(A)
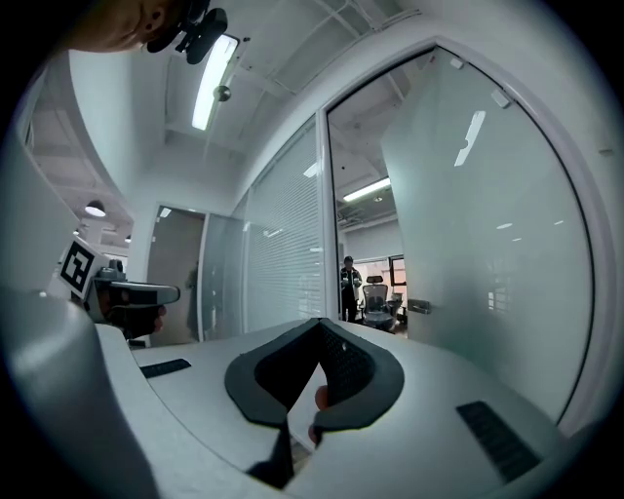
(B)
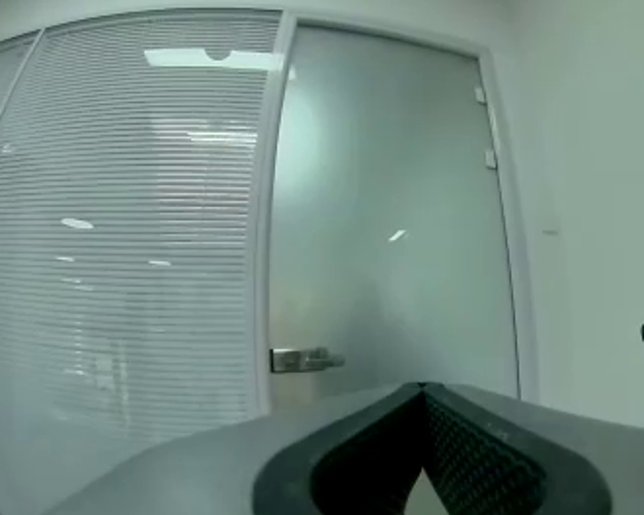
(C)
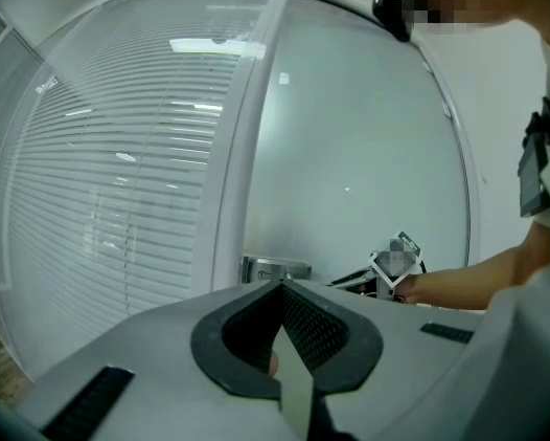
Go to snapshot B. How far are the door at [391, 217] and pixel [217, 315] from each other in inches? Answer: 23.9
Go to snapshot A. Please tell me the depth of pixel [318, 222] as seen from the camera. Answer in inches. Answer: 26.2
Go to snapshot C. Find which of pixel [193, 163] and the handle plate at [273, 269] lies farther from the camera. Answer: handle plate at [273, 269]
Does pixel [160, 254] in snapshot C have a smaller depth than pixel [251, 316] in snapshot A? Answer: Yes.
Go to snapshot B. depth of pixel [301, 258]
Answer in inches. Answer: 36.3
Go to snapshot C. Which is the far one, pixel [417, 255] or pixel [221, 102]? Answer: pixel [221, 102]
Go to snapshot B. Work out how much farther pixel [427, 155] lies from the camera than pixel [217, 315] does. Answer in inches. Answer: 5.4
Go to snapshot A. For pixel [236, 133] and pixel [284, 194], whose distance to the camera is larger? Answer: pixel [236, 133]
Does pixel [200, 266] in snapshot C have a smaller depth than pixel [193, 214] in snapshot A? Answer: Yes.
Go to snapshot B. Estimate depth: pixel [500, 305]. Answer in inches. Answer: 36.4
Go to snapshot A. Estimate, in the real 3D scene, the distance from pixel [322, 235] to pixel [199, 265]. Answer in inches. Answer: 91.8
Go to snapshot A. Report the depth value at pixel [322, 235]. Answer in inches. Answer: 24.5
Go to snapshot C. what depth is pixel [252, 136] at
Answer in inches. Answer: 9.8
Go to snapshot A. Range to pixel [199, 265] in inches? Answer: 78.1
